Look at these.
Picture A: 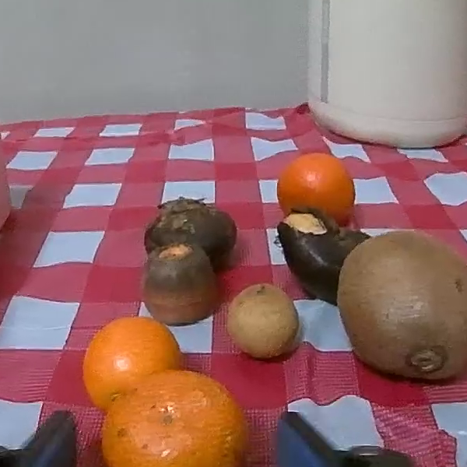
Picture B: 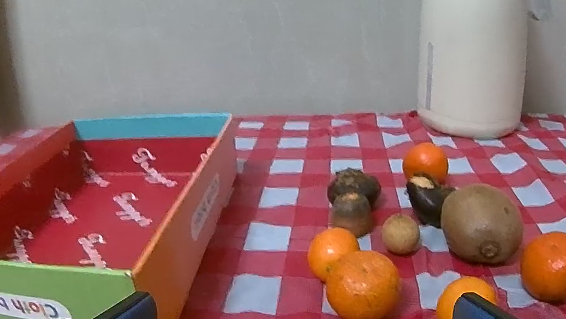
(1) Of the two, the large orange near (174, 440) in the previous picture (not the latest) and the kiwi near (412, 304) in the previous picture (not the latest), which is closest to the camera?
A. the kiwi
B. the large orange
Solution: B. the large orange
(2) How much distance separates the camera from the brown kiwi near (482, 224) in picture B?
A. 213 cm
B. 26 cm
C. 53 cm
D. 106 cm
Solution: B. 26 cm
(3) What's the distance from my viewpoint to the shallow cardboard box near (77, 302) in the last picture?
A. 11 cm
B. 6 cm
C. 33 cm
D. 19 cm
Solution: D. 19 cm
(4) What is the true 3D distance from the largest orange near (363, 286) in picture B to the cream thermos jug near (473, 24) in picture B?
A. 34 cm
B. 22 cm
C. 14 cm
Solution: A. 34 cm
